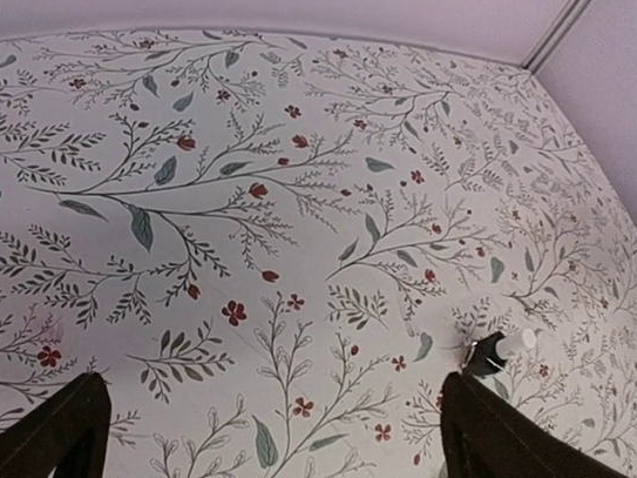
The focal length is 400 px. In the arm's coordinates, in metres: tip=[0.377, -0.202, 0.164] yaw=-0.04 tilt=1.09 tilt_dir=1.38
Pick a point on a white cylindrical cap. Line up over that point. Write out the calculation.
White cylindrical cap: pixel (526, 340)
Going straight down, the gripper lands at: (203, 427)
Gap right in the image ~ 0.211 m
Gap up in the image ~ 0.043 m
Image right, in the arm's axes = (cos(yaw), sin(yaw)) = (cos(-0.04), sin(-0.04)) = (0.999, -0.040)
Image up, in the arm's axes = (-sin(yaw), cos(yaw)) = (0.040, 0.999)
Move = gap right * image right + gap up * image up = 0.211 * (0.999, -0.040) + 0.043 * (0.040, 0.999) = (0.213, 0.035) m
New position = tip + move = (0.377, -0.202) + (0.213, 0.035) = (0.590, -0.167) m
Distance to move = sqrt(0.213**2 + 0.035**2) = 0.216 m
Lined up to begin with (within 0.02 m)? 0.216 >= 0.02, so no
